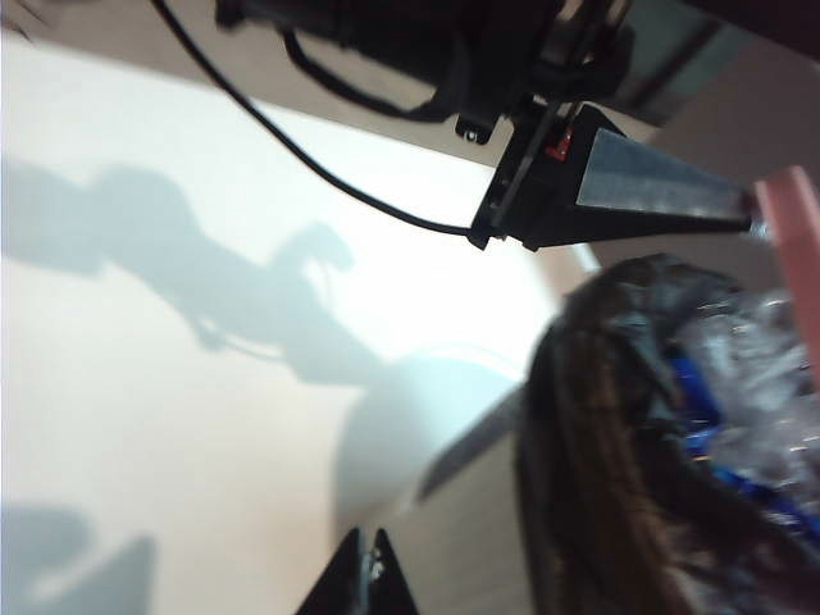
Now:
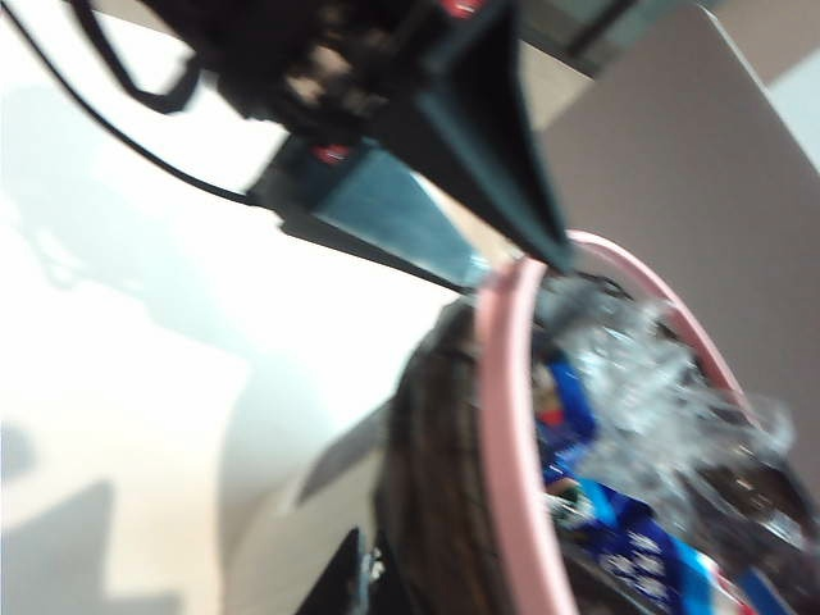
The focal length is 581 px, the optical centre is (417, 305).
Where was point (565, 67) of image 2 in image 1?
[632, 118]
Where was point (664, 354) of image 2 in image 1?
[788, 343]
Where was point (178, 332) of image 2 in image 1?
[295, 353]
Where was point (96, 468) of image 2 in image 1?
[230, 472]
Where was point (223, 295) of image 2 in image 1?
[332, 321]
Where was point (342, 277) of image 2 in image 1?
[436, 307]
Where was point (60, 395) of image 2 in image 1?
[198, 405]
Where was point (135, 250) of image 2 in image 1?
[256, 280]
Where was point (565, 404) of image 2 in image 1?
[689, 395]
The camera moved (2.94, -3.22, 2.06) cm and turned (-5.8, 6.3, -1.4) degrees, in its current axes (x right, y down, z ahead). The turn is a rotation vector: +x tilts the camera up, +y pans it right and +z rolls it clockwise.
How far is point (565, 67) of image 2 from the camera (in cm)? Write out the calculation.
Match in image 1: (632, 118)
Lens distortion: small
Without the rotation = (632, 118) rotated by (5.8, -6.3, 1.4) degrees = (574, 63)
Parallax in x = 574 − 565 = 9 px, too small to triangulate
Estimated depth ≈ 376.9 cm
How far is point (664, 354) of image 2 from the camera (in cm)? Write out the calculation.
Match in image 1: (788, 343)
Lens distortion: small
Without the rotation = (788, 343) rotated by (5.8, -6.3, 1.4) degrees = (703, 291)
Parallax in y = 291 − 354 = -63 px
Pixels from centre = 291 − 305 = -14 px
Depth = (focal length × move down − pixels from centre × move ahead) / parallax = (581 × (-3.22) − (-14) × 2.06) / (-63) = (-1870.82 − (-28.84)) / (-63) = -1841.98 / (-63) = 29.2 cm
